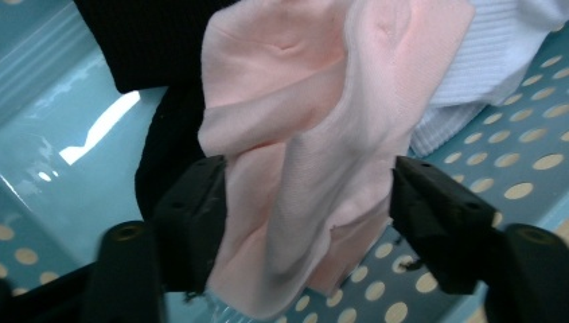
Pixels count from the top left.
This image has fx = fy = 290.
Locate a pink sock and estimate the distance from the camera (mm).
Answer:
301,154, 94 mm
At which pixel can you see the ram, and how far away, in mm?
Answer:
I'd need a view that shows the ram, and this one doesn't.
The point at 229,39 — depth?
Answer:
About 120 mm.
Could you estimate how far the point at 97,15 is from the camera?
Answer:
About 123 mm.
